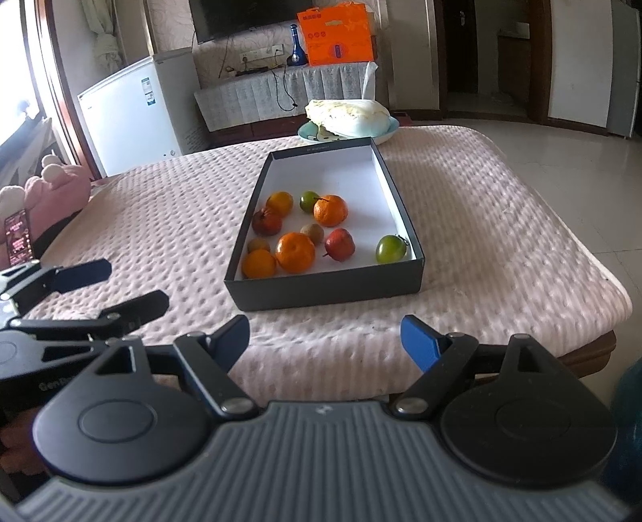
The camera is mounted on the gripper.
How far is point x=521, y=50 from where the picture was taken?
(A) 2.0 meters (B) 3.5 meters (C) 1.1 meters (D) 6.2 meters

A

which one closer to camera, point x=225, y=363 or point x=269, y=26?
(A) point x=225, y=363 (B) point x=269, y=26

A

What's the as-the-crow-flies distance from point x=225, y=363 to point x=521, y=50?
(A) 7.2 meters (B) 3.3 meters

B

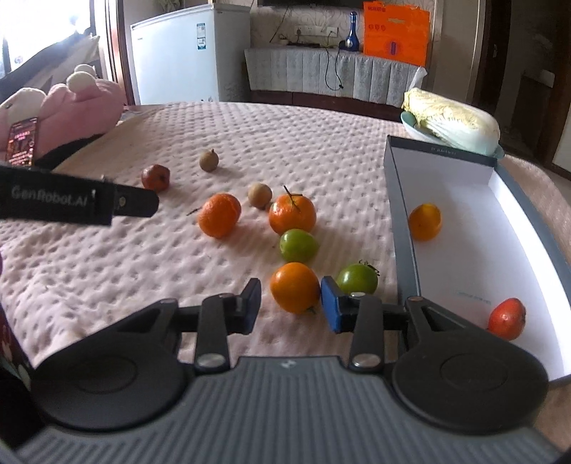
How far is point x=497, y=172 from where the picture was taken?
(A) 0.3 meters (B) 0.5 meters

A

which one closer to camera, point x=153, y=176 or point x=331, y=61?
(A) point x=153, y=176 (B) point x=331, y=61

A

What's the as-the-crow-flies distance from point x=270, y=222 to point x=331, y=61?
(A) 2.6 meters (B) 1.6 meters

B

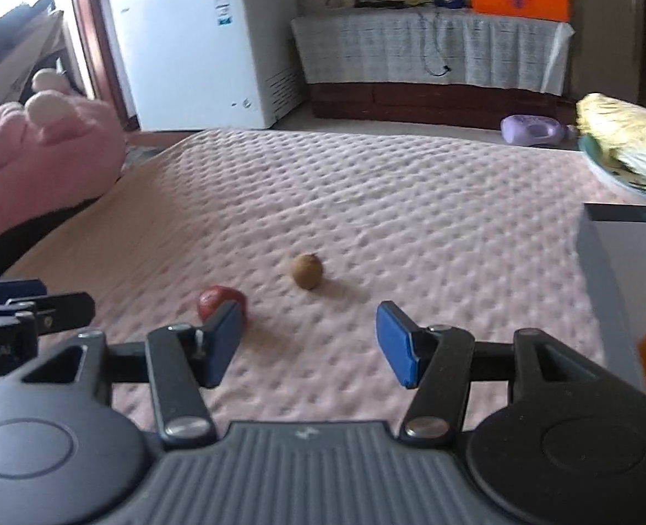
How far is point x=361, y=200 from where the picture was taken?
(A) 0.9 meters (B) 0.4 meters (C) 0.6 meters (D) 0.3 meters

B

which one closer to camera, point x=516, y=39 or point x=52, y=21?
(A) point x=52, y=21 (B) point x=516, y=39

A

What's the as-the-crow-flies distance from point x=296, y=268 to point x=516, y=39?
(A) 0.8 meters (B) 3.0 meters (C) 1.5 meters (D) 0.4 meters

C

